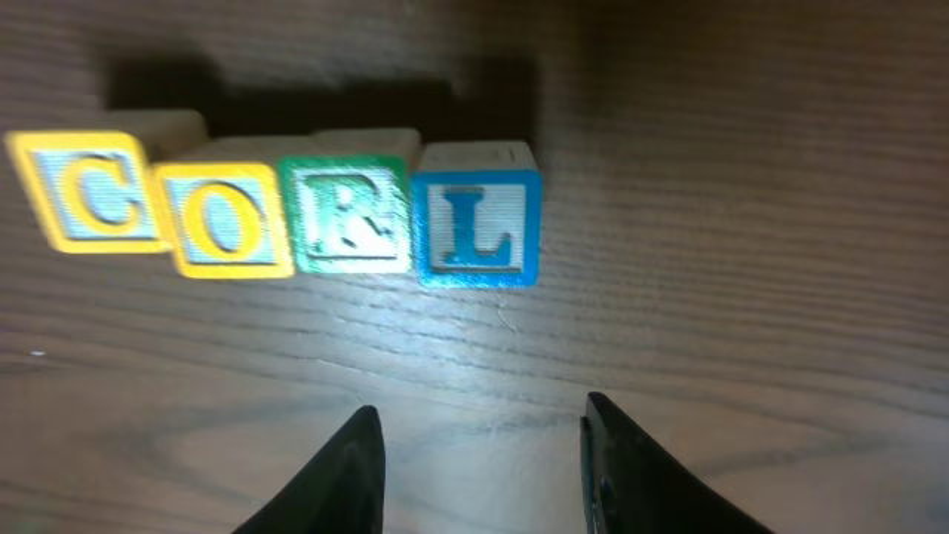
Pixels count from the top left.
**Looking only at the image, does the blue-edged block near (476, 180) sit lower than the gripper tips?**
No

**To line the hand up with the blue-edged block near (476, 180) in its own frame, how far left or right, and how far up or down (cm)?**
Right 0.1 cm and up 4.3 cm

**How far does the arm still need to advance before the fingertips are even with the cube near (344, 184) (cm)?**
3.6 cm

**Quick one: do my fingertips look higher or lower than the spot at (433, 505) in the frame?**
Higher

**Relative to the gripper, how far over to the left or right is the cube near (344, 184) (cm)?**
Left 2.9 cm

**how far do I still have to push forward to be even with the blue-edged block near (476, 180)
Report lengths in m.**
0.036 m

